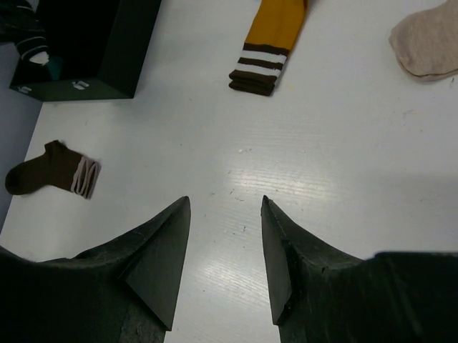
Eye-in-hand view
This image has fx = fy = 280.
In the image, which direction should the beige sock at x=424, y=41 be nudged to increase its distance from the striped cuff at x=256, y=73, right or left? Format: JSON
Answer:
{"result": "right"}
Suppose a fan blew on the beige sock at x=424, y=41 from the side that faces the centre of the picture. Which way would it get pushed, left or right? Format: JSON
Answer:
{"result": "right"}
